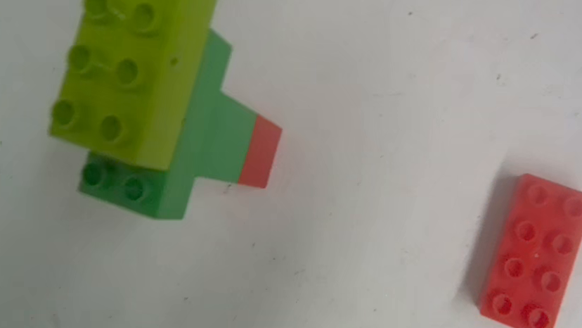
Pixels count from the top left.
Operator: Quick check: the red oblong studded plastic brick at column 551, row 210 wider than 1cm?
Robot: yes
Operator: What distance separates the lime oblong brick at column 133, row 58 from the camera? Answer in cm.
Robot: 14.0cm
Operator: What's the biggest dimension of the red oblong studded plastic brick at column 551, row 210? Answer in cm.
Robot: 6.3cm
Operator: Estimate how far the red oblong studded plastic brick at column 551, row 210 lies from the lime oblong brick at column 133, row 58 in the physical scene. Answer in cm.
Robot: 17.6cm
